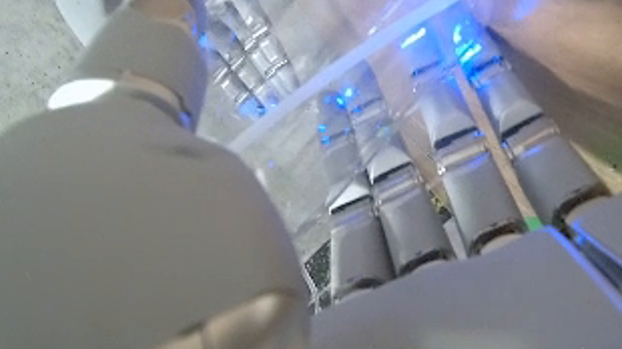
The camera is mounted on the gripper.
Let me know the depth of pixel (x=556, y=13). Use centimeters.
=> That's 11.0 centimeters.
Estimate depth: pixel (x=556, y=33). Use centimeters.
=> It's about 11.6 centimeters away.
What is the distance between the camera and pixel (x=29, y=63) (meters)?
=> Its depth is about 0.827 meters.
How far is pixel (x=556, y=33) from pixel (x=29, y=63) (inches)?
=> roughly 34.5 inches
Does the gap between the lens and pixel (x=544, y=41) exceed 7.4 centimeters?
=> Yep
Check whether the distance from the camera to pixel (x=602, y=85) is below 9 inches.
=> Yep
